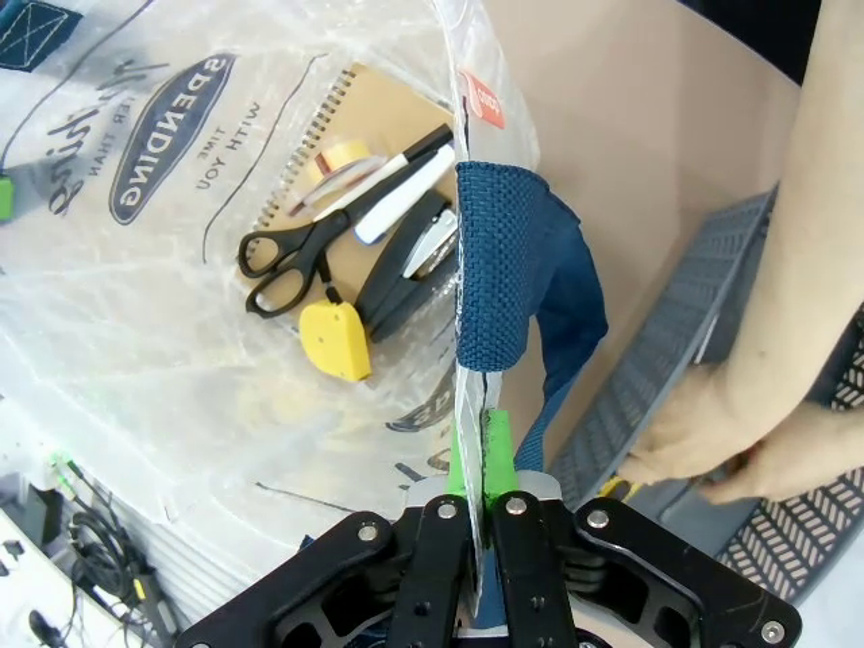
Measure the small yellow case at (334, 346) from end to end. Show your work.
Actual span ≈ 6.0 cm
Endpoints: (327, 301), (340, 378)
Span in the image = sqrt((340 - 327)^2 + (378 - 301)^2) = 78 px
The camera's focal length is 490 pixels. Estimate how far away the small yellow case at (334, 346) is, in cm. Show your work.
Depth = focal length * actual span / span in the image = 490 * 6.0 / 78 = 37.7 cm
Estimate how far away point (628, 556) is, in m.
0.086
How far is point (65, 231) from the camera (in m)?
0.438
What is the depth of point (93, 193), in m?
0.423
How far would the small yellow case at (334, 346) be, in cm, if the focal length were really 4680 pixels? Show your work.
Depth = focal length * actual span / span in the image = 4680 * 6.0 / 78 = 360.0 cm
